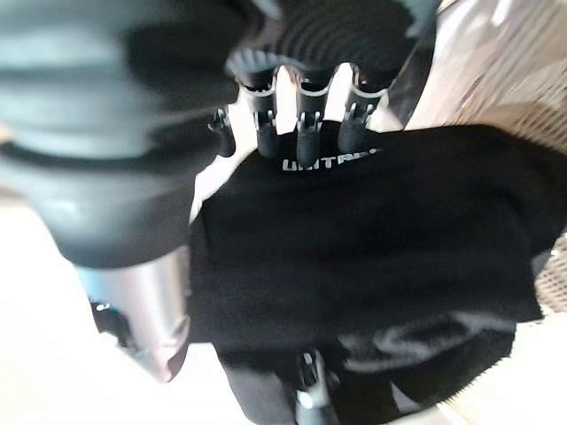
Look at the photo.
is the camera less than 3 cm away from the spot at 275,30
No
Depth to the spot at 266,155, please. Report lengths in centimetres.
16.3 cm
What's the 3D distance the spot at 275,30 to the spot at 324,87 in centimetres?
6.3 cm
